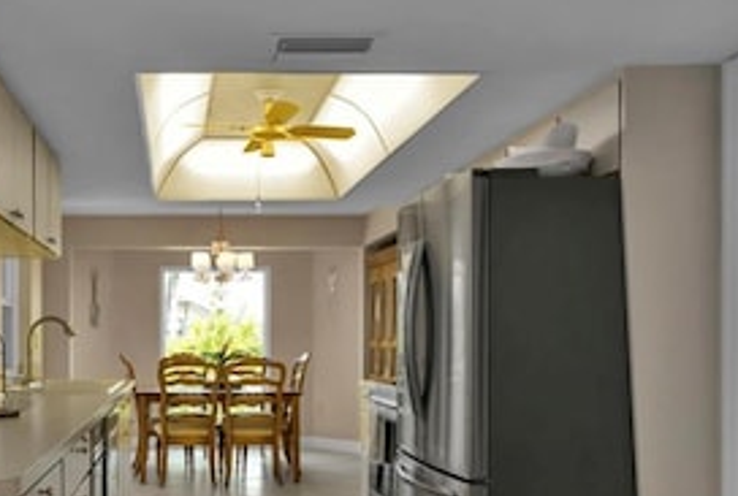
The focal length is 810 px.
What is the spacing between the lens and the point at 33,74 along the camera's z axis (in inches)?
116

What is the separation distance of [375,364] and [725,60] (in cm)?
386

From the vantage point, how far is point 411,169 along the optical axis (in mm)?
5074

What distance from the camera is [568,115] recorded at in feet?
11.7

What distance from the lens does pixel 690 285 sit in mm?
3069

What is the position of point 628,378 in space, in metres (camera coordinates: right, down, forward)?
(0.88, 0.47, 3.00)

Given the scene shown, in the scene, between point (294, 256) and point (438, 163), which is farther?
point (294, 256)

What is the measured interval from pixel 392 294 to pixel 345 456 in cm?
247

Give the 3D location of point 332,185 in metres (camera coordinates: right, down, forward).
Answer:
(-0.32, -0.45, 6.42)

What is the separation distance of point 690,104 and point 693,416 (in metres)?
1.08

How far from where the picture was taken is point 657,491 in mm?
2931

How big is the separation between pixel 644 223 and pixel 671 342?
42cm

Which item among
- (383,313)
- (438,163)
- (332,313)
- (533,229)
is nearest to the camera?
(533,229)

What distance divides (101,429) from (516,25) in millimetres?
2057

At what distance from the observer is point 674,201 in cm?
309

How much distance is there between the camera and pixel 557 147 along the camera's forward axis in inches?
128

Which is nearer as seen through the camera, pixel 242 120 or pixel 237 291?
pixel 242 120

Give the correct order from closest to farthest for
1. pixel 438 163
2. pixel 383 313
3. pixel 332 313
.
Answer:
pixel 438 163, pixel 383 313, pixel 332 313

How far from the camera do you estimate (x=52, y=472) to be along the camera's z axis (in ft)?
6.20

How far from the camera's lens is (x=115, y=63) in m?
2.87

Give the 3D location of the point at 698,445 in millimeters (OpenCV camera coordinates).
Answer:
(1117, 707, 2989)

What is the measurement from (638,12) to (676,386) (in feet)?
4.08

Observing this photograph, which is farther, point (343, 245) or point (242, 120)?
point (343, 245)
